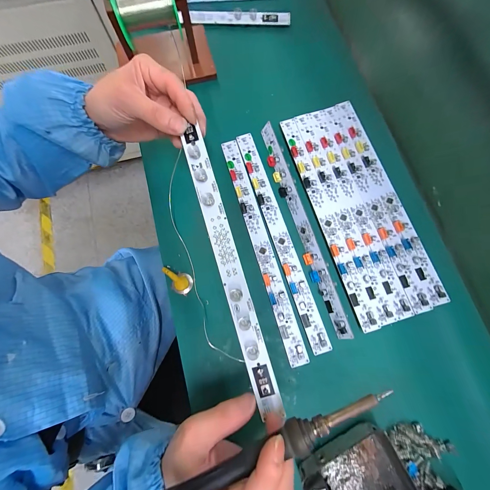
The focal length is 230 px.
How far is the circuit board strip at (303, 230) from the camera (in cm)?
29.6
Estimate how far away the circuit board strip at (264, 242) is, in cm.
28.7
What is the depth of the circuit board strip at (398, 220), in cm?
30.0
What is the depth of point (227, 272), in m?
0.215
